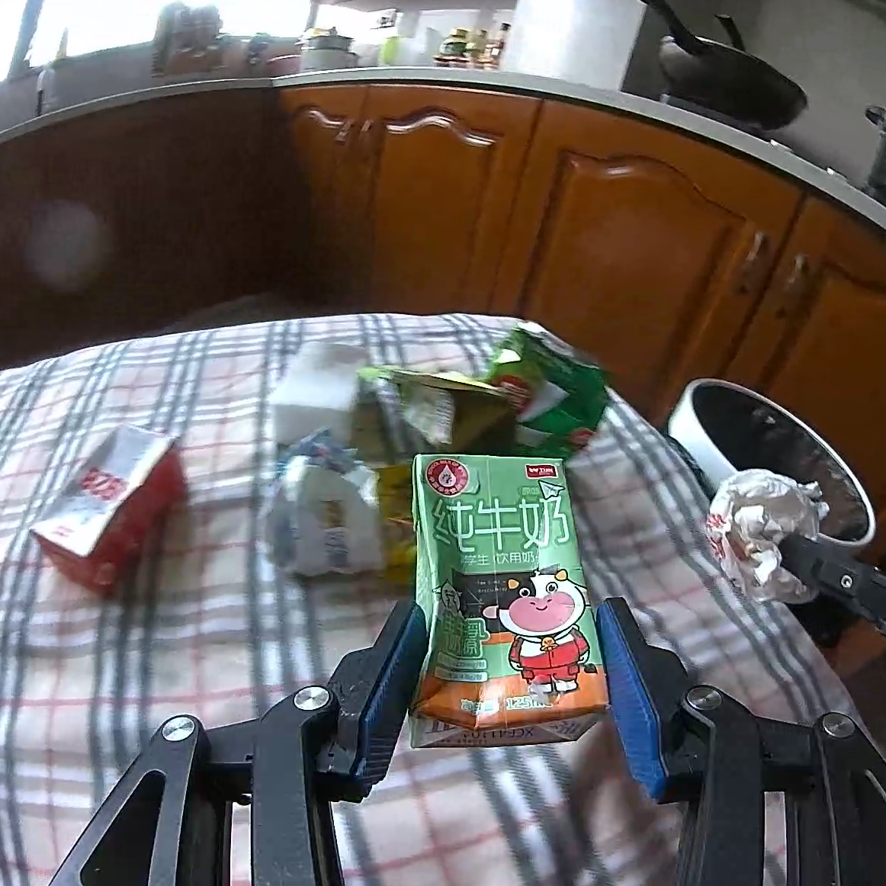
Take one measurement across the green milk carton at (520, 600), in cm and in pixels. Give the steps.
Real span ≈ 4.5 cm
Edges: (415, 600), (589, 600)
Span in pixels = 589 − 415 = 174 px
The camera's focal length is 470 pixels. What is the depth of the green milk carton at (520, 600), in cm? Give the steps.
Depth = focal length × real span / span in pixels = 470 × 4.5 / 174 = 12.2 cm
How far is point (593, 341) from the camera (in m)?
0.82
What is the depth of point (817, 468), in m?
0.40
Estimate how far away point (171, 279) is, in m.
1.02
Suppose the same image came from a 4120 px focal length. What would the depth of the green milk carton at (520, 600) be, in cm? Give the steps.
Depth = focal length × real span / span in pixels = 4120 × 4.5 / 174 = 106.6 cm
